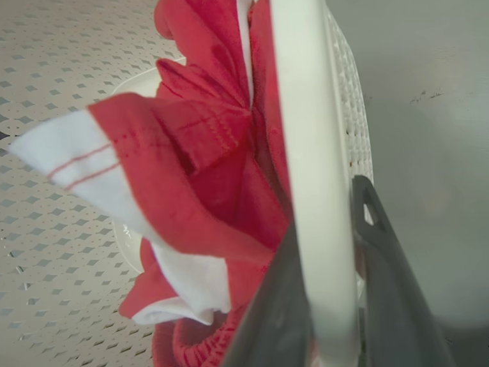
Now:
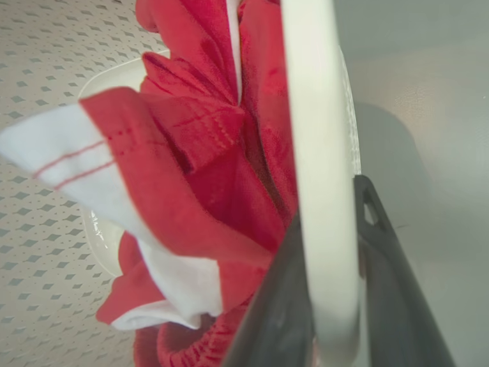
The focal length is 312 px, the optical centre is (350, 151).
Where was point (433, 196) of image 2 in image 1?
[454, 7]
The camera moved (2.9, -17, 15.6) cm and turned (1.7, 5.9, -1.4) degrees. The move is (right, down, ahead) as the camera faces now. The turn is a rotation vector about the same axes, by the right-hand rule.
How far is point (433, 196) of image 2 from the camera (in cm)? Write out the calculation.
Match in image 1: (454, 7)
Lens distortion: small
With the camera's turn undone = (454, 7) rotated by (-1.7, -5.9, 1.4) degrees = (421, 24)
Disparity in y = 24 − 196 = -172 px
Pixels from centre = 24 − 151 = -127 px
Depth = (focal length × move down − pixels from centre × move ahead) ÷ disparity = (312 × (-17) − (-127) × 15.6) ÷ (-172) = (-5304 − (-1981.2)) ÷ (-172) = -3322.8 ÷ (-172) = 19.3 cm
